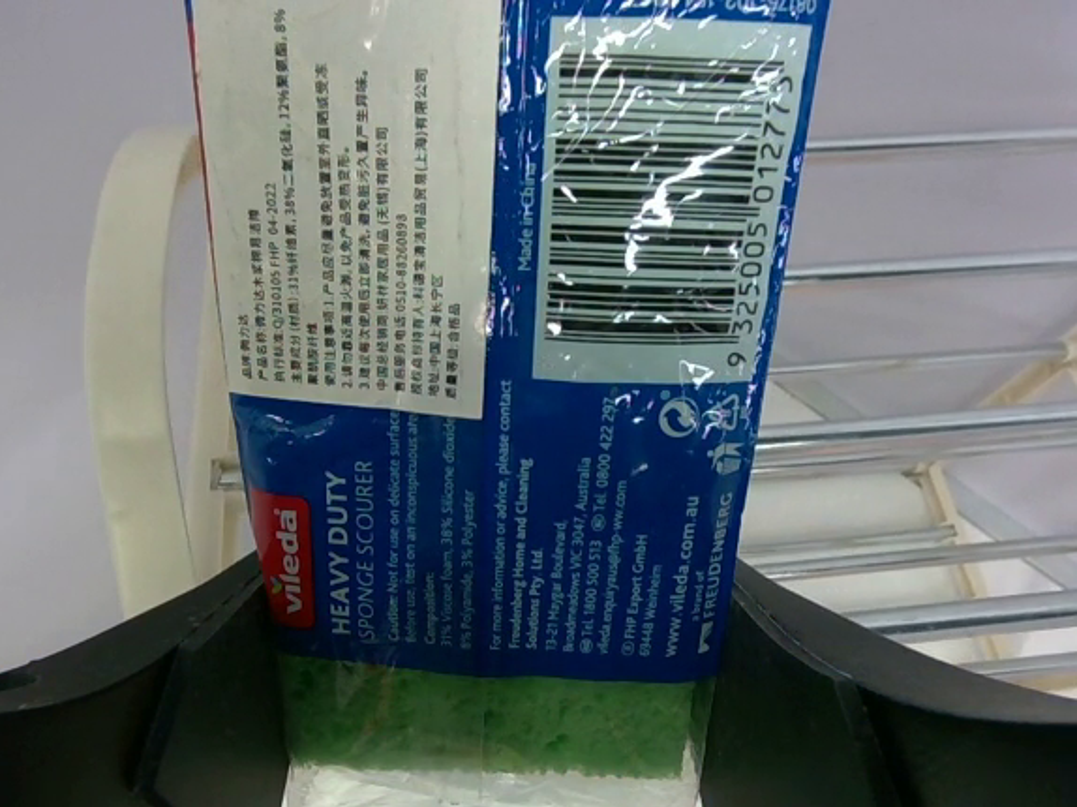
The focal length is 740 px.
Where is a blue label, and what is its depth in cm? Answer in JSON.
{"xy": [554, 535], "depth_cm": 10.5}
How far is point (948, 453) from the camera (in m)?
0.559
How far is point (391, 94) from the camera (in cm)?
8.8
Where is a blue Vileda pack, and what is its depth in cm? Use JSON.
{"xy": [500, 220], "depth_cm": 9.2}
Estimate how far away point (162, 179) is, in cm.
16.5
